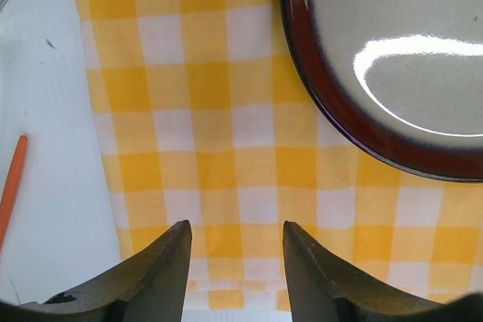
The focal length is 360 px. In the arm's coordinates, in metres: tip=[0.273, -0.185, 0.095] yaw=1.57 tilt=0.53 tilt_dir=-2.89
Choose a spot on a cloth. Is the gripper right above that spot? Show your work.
Cloth: at (215, 139)
Going straight down, the gripper lands at: (255, 170)
Gap right in the image ≈ -0.024 m
Gap up in the image ≈ 0.019 m
Image right, in the arm's axes = (cos(yaw), sin(yaw)) = (cos(1.57), sin(1.57)) = (0.001, 1.000)
Image up, in the arm's axes = (-sin(yaw), cos(yaw)) = (-1.000, 0.001)
Move = gap right × image right + gap up × image up = -0.024 × (0.001, 1.000) + 0.019 × (-1.000, 0.001) = (-0.019, -0.024) m
New position = tip + move = (0.273, -0.185) + (-0.019, -0.024) = (0.254, -0.209) m
Length of the move = √((-0.019)² + (-0.024)²) = 0.031 m
Lined up (within 0.02 m)? 0.031 ≥ 0.02, so no
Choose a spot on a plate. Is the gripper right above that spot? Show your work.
Plate: at (412, 51)
Going straight down, the gripper lands at: (255, 170)
Gap right in the image ≈ 0.078 m
Gap up in the image ≈ 0.068 m
Image right, in the arm's axes = (cos(yaw), sin(yaw)) = (cos(1.57), sin(1.57)) = (0.001, 1.000)
Image up, in the arm's axes = (-sin(yaw), cos(yaw)) = (-1.000, 0.001)
Move = gap right × image right + gap up × image up = 0.078 × (0.001, 1.000) + 0.068 × (-1.000, 0.001) = (-0.068, 0.078) m
New position = tip + move = (0.273, -0.185) + (-0.068, 0.078) = (0.205, -0.107) m
Length of the move = √((-0.068)² + 0.078²) = 0.103 m
Lined up (within 0.02 m)? 0.103 ≥ 0.02, so no
